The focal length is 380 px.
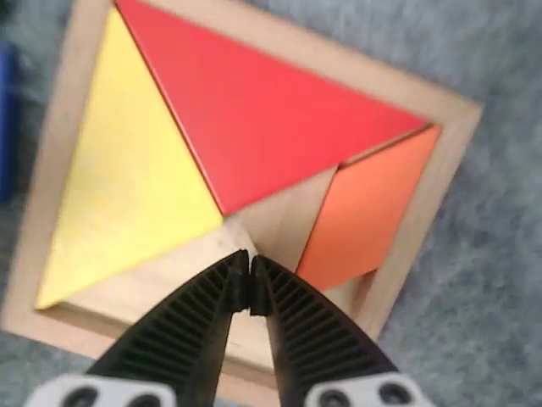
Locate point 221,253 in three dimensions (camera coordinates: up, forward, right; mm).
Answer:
(-18, 137, -21)

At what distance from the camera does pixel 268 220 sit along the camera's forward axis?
135mm

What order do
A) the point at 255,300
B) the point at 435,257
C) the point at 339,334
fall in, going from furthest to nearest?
the point at 435,257, the point at 255,300, the point at 339,334

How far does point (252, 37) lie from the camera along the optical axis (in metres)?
0.121

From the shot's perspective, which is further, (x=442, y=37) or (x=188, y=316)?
(x=442, y=37)

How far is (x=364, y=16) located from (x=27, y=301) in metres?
0.151

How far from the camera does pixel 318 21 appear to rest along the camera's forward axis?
4.93 inches

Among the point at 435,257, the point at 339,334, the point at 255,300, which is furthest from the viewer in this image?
the point at 435,257

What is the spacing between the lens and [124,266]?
5.28 inches

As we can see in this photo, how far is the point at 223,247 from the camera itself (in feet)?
0.449

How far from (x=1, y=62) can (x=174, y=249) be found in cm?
8.0

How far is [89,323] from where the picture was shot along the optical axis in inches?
5.48

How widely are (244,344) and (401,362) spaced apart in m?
0.060

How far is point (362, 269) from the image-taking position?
0.449 feet

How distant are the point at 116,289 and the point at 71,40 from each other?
0.084 metres

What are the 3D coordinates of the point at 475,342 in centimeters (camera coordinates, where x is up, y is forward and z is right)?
(-5.2, 14.4, 7.4)

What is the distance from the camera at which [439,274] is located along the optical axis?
0.461 feet

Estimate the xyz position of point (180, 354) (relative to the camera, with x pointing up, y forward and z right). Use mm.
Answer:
(-33, 85, -22)

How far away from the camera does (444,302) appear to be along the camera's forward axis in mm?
142

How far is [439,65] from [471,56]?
0.011 meters

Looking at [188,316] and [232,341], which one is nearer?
[188,316]

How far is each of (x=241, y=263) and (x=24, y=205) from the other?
81 millimetres
